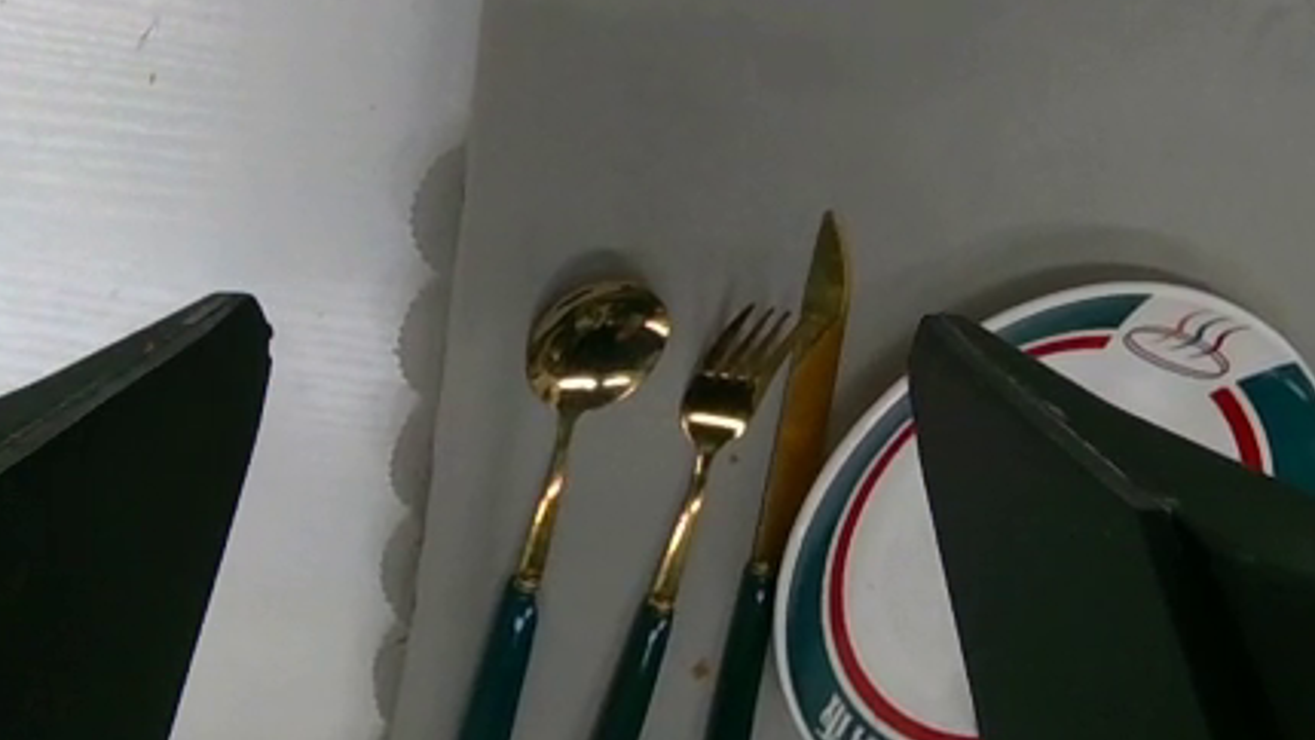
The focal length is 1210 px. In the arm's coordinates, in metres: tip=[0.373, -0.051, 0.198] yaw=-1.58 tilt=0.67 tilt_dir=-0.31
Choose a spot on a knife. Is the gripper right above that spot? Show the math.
Knife: pixel (824, 307)
Spot straight below the gripper: (450, 92)
Gap right in the picture ≈ 0.109 m
Gap up in the picture ≈ -0.067 m
Picture right, in the arm's axes = (cos(yaw), sin(yaw)) = (cos(-1.58), sin(-1.58)) = (-0.009, -1.000)
Picture up, in the arm's axes = (-sin(yaw), cos(yaw)) = (1.000, -0.009)
Move = gap right × picture right + gap up × picture up = 0.109 × (-0.009, -1.000) + (-0.067) × (1.000, -0.009) = (-0.068, -0.108) m
Target = tip + move = (0.373, -0.051) + (-0.068, -0.108) = (0.305, -0.159) m
Distance to move = √((-0.068)² + (-0.108)²) = 0.128 m
Lined up (within 0.02 m)? 0.128 ≥ 0.02, so no
